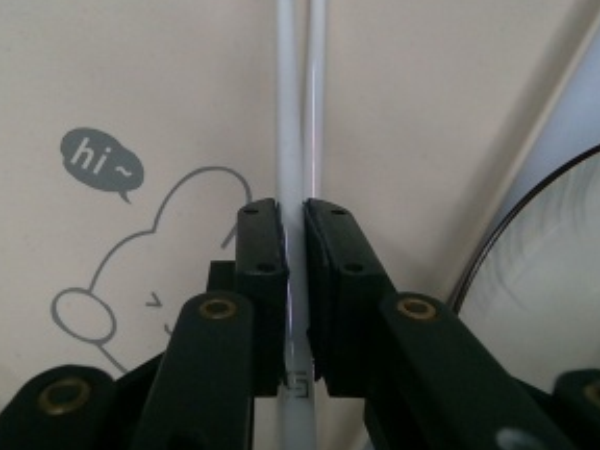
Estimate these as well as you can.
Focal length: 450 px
the depth at the tray @ <21, 78>? A rough figure will do. Answer in a sentence.
Answer: That's 15 centimetres.
the depth at the surface at <203, 140>? A rough figure will do. Answer in a sentence.
Answer: That's 15 centimetres.
the depth at the surface at <426, 44>? A rough figure will do. Answer in a sentence.
Answer: That's 16 centimetres.
the depth at the surface at <484, 194>? A rough figure will do. Answer in a sentence.
Answer: That's 15 centimetres.
the depth at the surface at <3, 401>? A rough figure will do. Answer in a sentence.
Answer: That's 13 centimetres.
the depth at the surface at <526, 311>? A rough figure will do. Answer in a sentence.
Answer: That's 14 centimetres.
